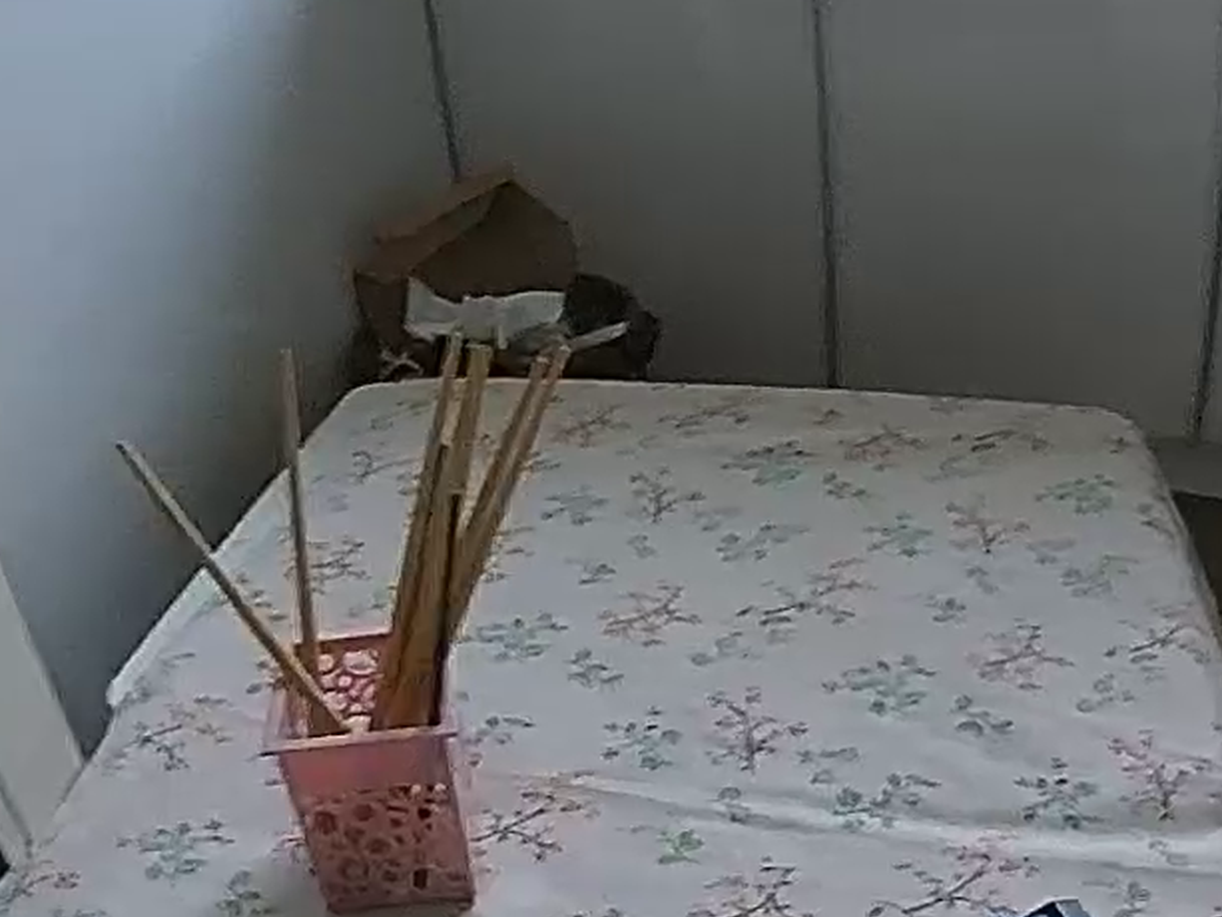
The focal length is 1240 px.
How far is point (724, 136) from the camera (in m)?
1.14
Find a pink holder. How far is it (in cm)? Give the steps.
Location: (379, 794)
Opposite edges: (352, 635), (383, 907)
Apparent size = sqrt((383 - 352)**2 + (907 - 635)**2) = 274 px
True size ~ 11.8 cm
Depth = focal length * true size / apparent size = 1240 * 11.8 / 274 = 53.4 cm
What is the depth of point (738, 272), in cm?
122.2
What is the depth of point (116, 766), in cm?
61.0
